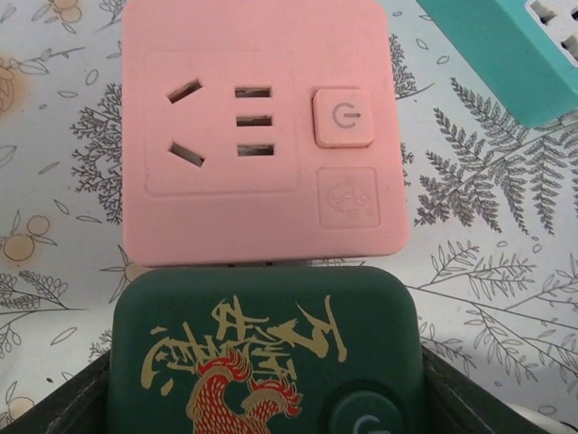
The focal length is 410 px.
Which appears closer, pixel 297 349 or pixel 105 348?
pixel 297 349

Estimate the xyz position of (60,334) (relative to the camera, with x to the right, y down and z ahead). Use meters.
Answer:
(-0.088, 0.045, 0.150)

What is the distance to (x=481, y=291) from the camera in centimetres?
18.3

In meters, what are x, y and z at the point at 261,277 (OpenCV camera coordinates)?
(-0.005, 0.011, 0.074)

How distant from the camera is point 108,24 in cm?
17.0

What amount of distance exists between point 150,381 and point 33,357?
111mm

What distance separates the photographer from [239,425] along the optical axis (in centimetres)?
6.7

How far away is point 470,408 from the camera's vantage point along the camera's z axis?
63 millimetres

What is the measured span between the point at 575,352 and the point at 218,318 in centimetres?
18.4

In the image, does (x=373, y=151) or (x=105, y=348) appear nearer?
(x=373, y=151)

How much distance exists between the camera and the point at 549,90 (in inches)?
6.94

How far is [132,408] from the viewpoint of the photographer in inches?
2.61

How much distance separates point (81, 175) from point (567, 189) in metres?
0.216

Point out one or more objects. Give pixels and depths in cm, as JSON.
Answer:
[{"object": "pink cube socket", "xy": [261, 136], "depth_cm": 8.5}, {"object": "dark green cube socket", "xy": [266, 353], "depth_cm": 7.0}]

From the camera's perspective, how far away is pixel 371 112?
0.091m

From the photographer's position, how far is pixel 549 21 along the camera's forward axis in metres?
0.171

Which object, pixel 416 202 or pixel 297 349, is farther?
pixel 416 202

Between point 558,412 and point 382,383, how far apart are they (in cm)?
15.5
